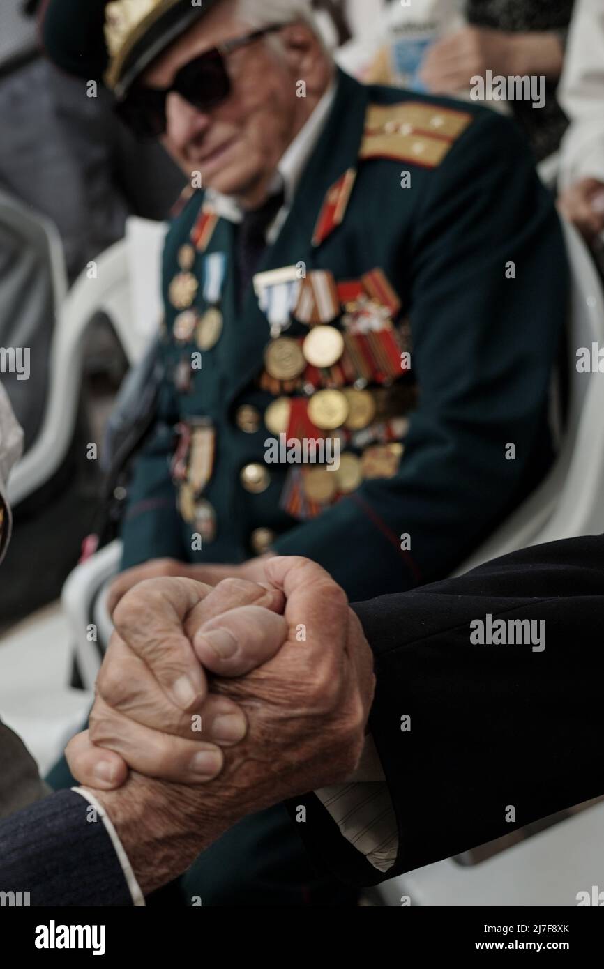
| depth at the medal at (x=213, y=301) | 1.59 m |
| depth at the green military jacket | 1.40 m |
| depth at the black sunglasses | 1.46 m |
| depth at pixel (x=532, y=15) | 1.85 m |
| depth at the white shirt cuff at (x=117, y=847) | 0.94 m |
